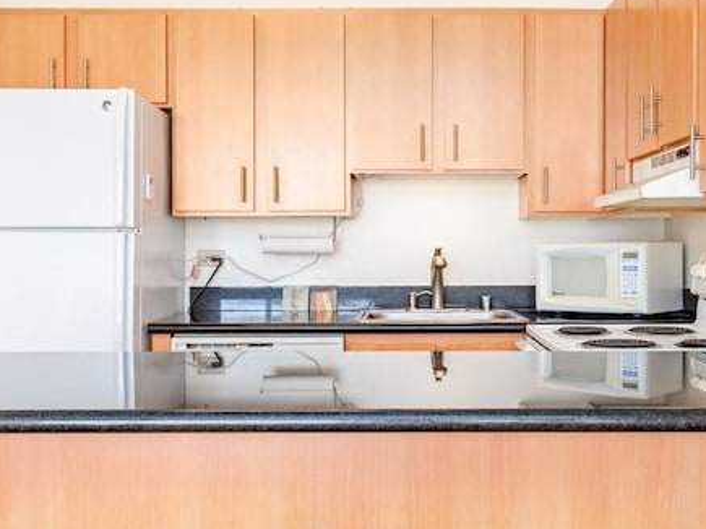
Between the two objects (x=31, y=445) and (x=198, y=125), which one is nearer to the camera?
(x=31, y=445)

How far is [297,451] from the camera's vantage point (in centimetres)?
115

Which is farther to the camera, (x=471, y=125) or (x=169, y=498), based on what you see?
(x=471, y=125)

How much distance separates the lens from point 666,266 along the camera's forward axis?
9.15 feet

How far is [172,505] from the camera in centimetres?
116

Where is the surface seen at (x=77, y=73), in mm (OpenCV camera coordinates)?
(-1152, -799, 2876)

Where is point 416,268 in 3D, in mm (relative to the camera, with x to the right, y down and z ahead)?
(299, 18, 3209)

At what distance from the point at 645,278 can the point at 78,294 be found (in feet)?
7.04

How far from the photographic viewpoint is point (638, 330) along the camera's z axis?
8.31ft

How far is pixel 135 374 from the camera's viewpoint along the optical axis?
50.9 inches

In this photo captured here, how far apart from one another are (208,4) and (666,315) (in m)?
2.43

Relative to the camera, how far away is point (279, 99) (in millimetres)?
2867

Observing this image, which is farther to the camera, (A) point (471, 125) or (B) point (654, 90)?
(A) point (471, 125)

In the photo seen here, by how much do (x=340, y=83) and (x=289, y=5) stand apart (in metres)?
0.53

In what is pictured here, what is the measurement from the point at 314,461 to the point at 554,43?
2.27 meters

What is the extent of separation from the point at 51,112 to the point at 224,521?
1.83 metres

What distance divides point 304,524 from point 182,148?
2.05 metres

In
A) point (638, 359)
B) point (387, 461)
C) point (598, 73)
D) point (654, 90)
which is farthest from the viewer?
point (598, 73)

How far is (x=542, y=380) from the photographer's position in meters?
1.20

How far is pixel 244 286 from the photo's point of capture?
3.21 m

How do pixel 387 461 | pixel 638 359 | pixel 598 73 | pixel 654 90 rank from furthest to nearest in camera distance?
pixel 598 73 → pixel 654 90 → pixel 638 359 → pixel 387 461

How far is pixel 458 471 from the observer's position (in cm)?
114

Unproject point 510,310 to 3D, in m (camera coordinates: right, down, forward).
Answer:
(0.72, 0.21, 3.13)
